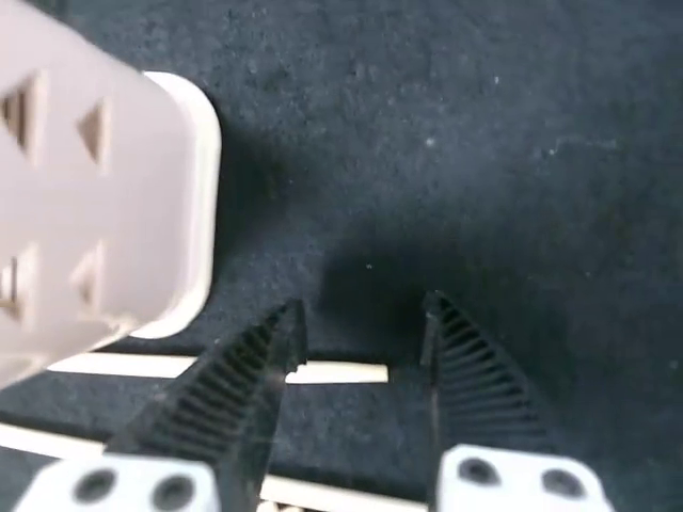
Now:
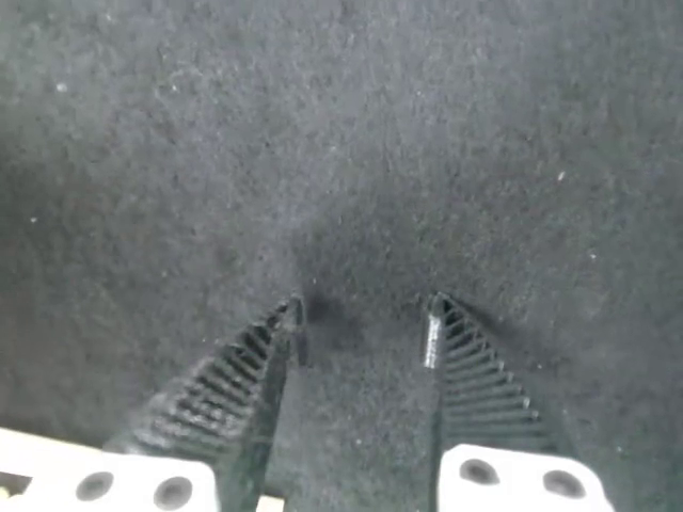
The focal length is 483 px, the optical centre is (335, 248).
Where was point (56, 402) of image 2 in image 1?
[344, 456]
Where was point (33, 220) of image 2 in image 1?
[364, 266]
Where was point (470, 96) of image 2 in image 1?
out of view
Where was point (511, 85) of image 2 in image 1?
out of view
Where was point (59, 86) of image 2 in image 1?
[423, 140]
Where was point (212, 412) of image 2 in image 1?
moved
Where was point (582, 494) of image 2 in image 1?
on the gripper
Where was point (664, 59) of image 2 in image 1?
out of view
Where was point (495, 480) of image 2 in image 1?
on the gripper
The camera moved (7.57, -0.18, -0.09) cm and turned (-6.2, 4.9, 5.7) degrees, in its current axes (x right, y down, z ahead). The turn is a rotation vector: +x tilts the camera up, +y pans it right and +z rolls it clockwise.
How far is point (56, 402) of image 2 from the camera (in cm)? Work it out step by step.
In image 1: (344, 456)
Lens distortion: small
With the camera's turn undone = (344, 456) rotated by (6.2, -4.9, -5.7) degrees = (320, 397)
Shift in x = 320 - 56 = 264 px
Pixels from centre = 320 - 335 = -15 px
Depth = (focal length × move right - pixels from centre × move ahead) / shift = (483 × 7.57 - (-15) × (-0.09)) / 264 = (3656.31 - 1.35) / 264 = 3654.96 / 264 = 13.8 cm
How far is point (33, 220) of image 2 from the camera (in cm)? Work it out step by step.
In image 1: (364, 266)
Lens distortion: small
With the camera's turn undone = (364, 266) rotated by (6.2, -4.9, -5.7) degrees = (322, 213)
Shift in x = 322 - 33 = 289 px
Pixels from centre = 322 - 335 = -13 px
Depth = (focal length × move right - pixels from centre × move ahead) / shift = (483 × 7.57 - (-13) × (-0.09)) / 289 = (3656.31 - 1.17) / 289 = 3655.14 / 289 = 12.6 cm
